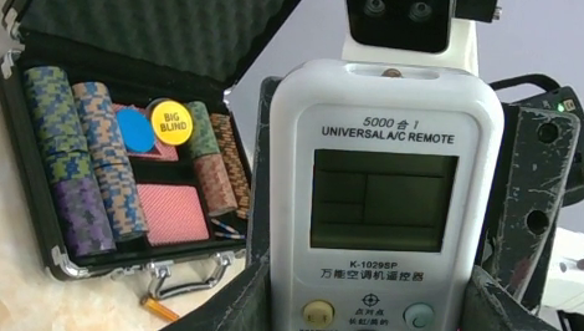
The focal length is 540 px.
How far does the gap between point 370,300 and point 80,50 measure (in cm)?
51.2

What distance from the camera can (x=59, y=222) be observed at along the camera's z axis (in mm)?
483

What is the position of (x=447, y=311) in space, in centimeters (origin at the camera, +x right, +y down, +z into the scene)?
(3.9, 3.6, 12.8)

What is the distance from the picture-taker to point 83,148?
512 millimetres

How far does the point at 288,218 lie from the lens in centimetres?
12.2

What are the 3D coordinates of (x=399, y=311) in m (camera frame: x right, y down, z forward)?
(0.027, 0.036, 0.129)

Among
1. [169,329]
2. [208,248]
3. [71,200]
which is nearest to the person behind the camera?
[169,329]

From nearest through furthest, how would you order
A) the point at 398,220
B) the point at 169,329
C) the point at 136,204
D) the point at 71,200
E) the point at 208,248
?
the point at 169,329 < the point at 398,220 < the point at 71,200 < the point at 136,204 < the point at 208,248

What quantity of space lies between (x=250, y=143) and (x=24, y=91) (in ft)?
1.197

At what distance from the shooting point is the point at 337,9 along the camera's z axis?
750mm

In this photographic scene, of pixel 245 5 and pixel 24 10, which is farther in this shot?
pixel 245 5

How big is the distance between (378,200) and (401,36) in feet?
0.393

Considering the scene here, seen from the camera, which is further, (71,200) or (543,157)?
(71,200)

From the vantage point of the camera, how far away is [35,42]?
1.729ft

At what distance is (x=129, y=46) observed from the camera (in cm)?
61.3

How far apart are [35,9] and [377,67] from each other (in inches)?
18.84

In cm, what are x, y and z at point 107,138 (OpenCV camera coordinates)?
(-17.2, -2.4, 53.9)

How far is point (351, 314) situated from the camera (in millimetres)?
130

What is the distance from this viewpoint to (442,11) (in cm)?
20.3

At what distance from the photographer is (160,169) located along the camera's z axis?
621 millimetres

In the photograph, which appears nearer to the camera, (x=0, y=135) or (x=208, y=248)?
(x=0, y=135)

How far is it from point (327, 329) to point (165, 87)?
568 mm

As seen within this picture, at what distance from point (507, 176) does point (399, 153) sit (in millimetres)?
83
